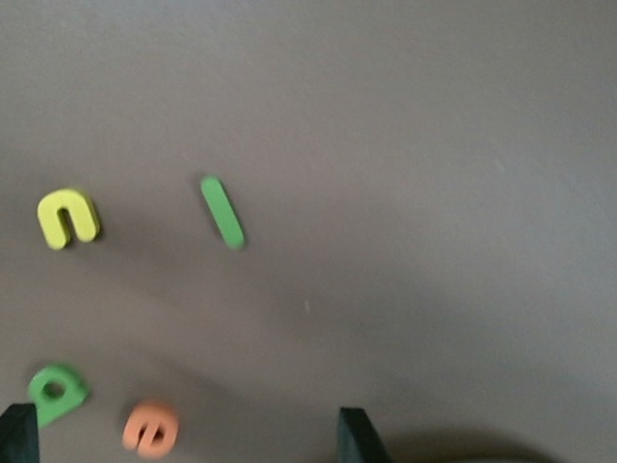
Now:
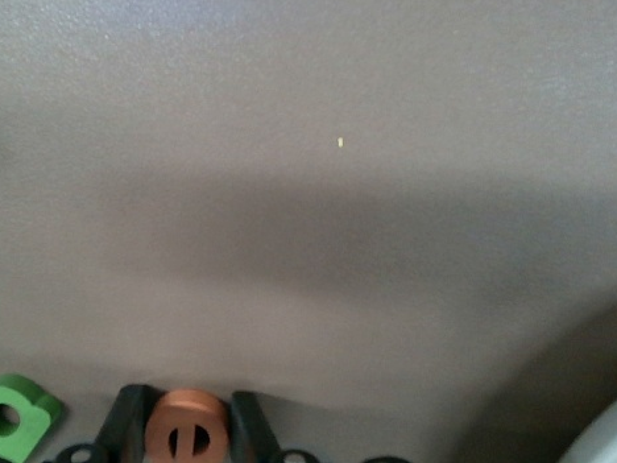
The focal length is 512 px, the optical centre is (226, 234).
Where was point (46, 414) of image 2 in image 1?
[80, 395]
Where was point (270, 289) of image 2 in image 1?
[240, 368]
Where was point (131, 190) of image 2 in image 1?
[183, 289]
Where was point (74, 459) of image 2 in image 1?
on the gripper
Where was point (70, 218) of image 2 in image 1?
[141, 291]
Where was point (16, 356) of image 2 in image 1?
[73, 355]
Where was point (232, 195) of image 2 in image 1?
[239, 312]
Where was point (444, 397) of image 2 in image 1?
[313, 457]
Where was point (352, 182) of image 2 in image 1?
[306, 328]
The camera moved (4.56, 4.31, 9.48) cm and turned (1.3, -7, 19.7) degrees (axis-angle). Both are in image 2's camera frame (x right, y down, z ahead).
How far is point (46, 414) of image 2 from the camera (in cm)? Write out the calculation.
Same point in image 1: (80, 395)
Lens distortion: small
With the camera's turn undone = (80, 395) rotated by (-1.3, 7, -19.7) degrees = (207, 433)
Disparity in x = 207 - 46 = 161 px
Pixels from centre = 207 - 226 = -19 px
Depth = (focal length * move right - pixels from centre * move ahead) / disparity = (512 * 4.56 - (-19) * 9.48) / 161 = (2334.72 - (-180.12)) / 161 = 2514.84 / 161 = 15.6 cm
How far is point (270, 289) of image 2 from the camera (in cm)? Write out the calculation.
Same point in image 1: (240, 368)
Lens distortion: small
With the camera's turn undone = (240, 368) rotated by (-1.3, 7, -19.7) degrees = (350, 359)
Disparity in x = 350 - 270 = 80 px
Pixels from centre = 350 - 226 = 124 px
Depth = (focal length * move right - pixels from centre * move ahead) / disparity = (512 * 4.56 - 124 * 9.48) / 80 = (2334.72 - 1175.52) / 80 = 1159.2 / 80 = 14.5 cm
